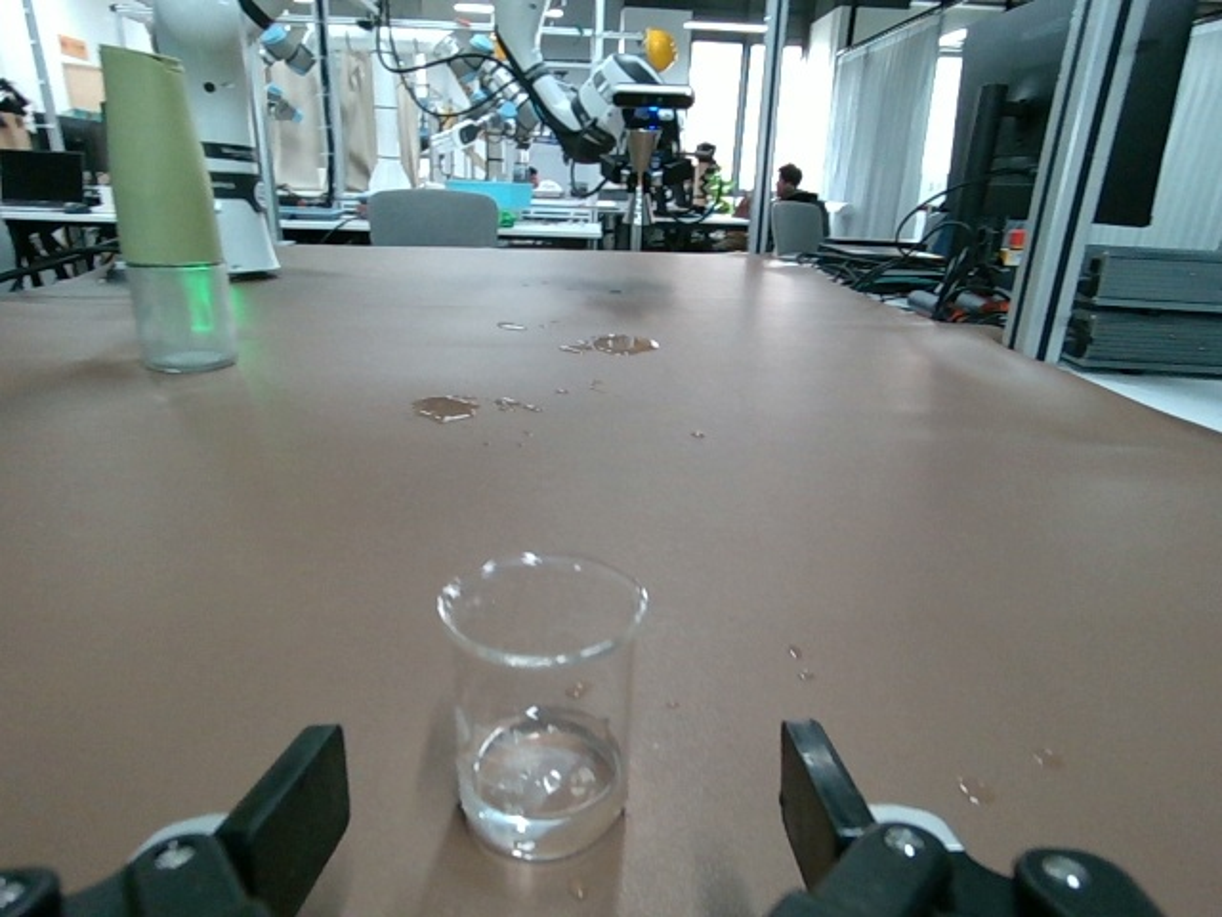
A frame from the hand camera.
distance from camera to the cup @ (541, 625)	18 cm
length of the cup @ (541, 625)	7 cm
